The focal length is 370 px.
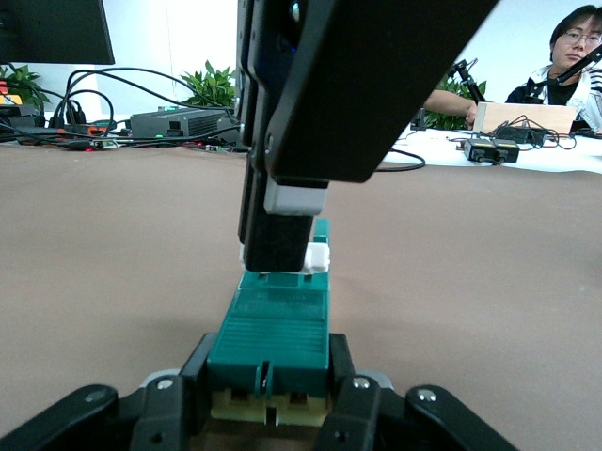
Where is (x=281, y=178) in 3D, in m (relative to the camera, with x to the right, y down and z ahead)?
(-0.007, -0.017, 0.122)

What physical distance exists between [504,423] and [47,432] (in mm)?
156

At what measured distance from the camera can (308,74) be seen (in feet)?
0.31

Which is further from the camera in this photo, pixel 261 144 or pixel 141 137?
pixel 141 137

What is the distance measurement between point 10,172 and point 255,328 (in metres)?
0.51

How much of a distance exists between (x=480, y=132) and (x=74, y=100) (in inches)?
43.37

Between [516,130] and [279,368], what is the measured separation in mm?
1081

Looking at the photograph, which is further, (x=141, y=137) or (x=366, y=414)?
(x=141, y=137)

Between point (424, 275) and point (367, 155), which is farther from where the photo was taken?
point (424, 275)

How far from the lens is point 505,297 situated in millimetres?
231

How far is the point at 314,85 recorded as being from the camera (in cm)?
9.7

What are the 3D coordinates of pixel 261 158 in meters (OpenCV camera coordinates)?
(-0.016, -0.026, 0.133)

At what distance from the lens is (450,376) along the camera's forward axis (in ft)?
0.54

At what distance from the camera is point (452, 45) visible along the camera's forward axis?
0.306ft

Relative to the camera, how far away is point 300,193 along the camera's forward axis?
0.432 feet

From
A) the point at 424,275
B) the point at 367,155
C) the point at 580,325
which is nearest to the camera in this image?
the point at 367,155

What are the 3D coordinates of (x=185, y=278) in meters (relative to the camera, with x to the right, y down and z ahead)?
(-0.078, 0.032, 0.241)

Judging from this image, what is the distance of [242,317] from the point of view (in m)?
0.15

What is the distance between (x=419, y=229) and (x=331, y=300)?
150 mm

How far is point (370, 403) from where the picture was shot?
10.5 cm

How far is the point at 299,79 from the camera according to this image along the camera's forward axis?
3.88 inches

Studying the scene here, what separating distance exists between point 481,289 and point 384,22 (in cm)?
20.1

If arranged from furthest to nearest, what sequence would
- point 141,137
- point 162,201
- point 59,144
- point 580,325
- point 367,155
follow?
point 141,137
point 59,144
point 162,201
point 580,325
point 367,155
